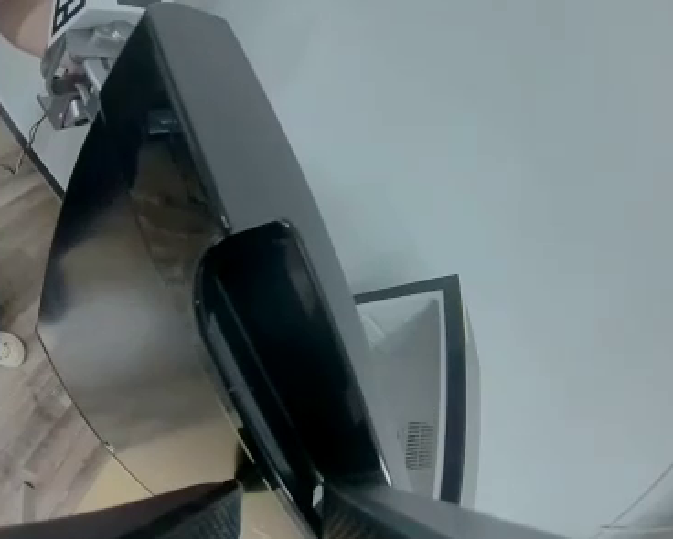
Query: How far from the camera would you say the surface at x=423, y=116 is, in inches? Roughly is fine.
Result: About 20 inches from the camera.
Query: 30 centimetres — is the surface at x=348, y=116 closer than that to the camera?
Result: no
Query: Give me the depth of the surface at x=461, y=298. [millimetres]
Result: Looks like 359 millimetres.
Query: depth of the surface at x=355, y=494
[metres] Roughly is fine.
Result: I'd estimate 0.08 metres.
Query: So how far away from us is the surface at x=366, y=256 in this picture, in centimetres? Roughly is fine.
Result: Roughly 70 centimetres.
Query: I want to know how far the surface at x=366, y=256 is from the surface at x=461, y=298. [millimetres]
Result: That's roughly 358 millimetres.
